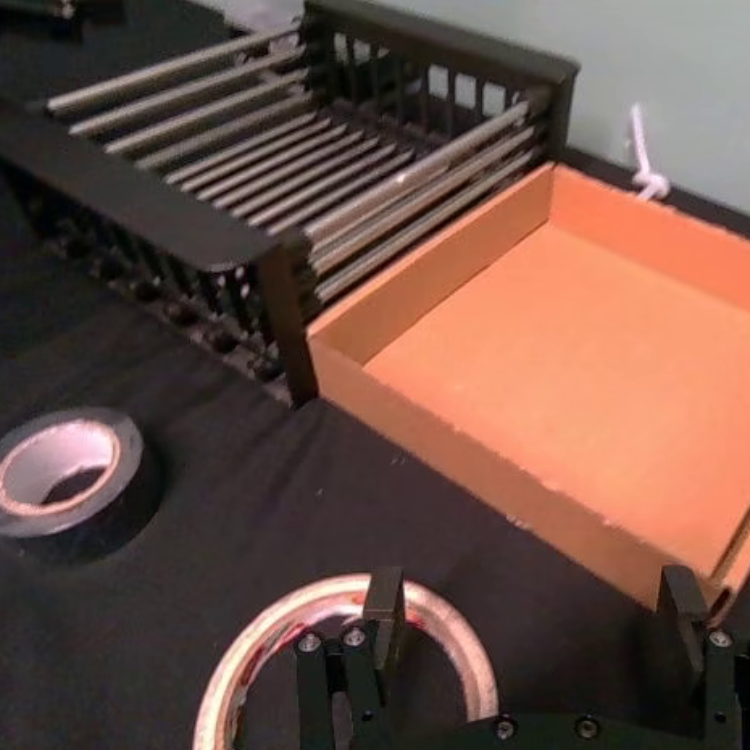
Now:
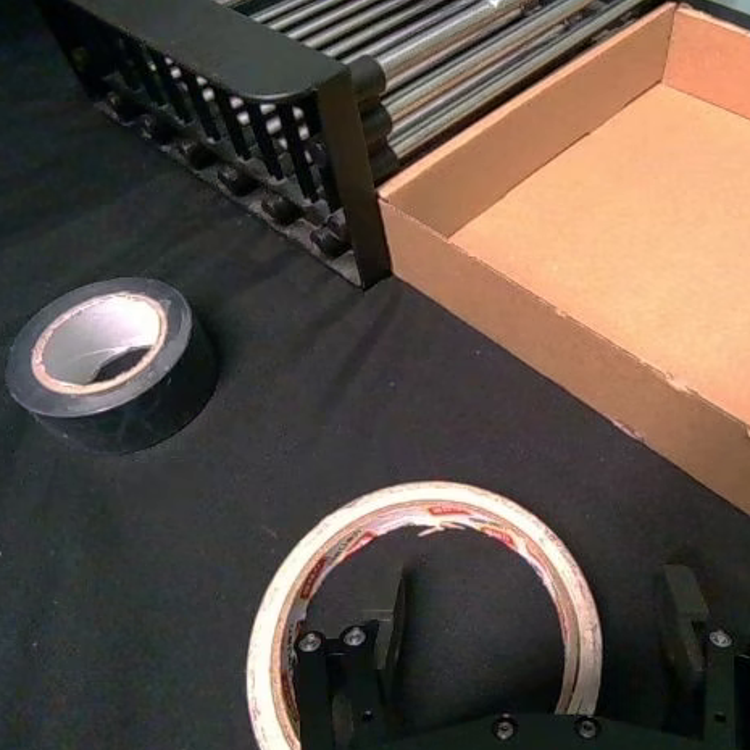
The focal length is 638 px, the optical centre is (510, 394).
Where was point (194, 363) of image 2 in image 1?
[143, 481]
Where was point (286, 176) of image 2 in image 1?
[225, 311]
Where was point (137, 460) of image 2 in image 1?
[89, 570]
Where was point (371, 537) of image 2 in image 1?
[303, 627]
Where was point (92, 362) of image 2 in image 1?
[48, 482]
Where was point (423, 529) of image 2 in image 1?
[347, 617]
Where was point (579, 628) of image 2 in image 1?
[479, 691]
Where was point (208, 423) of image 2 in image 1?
[155, 533]
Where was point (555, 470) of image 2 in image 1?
[459, 559]
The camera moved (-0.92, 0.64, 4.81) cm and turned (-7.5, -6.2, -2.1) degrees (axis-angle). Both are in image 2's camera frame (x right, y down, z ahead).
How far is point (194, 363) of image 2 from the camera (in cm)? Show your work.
In image 1: (143, 481)
Lens distortion: small
Without the rotation = (143, 481) rotated by (7.5, 6.2, 2.1) degrees = (231, 383)
Parallax in x = 231 − 194 = 37 px
Pixels from centre = 231 − 510 = -279 px
Depth = (focal length × move right − pixels from centre × move ahead) / parallax = (638 × (-0.92) − (-279) × 4.81) / 37 = (-586.96 − (-1341.99)) / 37 = 755.03 / 37 = 20.4 cm
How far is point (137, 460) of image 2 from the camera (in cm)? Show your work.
In image 1: (89, 570)
Lens distortion: small
Without the rotation = (89, 570) rotated by (7.5, 6.2, 2.1) degrees = (186, 462)
Parallax in x = 186 − 137 = 49 px
Pixels from centre = 186 − 510 = -324 px
Depth = (focal length × move right − pixels from centre × move ahead) / parallax = (638 × (-0.92) − (-324) × 4.81) / 49 = (-586.96 − (-1558.44)) / 49 = 971.48 / 49 = 19.8 cm
